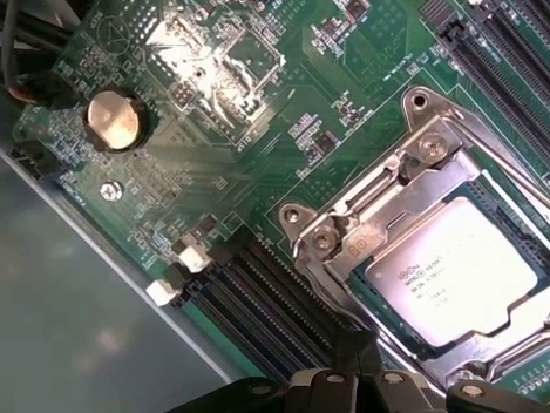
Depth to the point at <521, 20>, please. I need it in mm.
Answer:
Estimated at 119 mm.
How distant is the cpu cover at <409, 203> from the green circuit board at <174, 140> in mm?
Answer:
Around 83 mm, point to point.
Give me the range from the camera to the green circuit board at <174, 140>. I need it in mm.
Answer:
It's 163 mm away.
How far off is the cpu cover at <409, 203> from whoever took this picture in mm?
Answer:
139 mm or so.
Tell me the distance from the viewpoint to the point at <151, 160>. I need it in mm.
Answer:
It's 169 mm away.
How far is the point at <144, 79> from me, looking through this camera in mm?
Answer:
Roughly 161 mm.
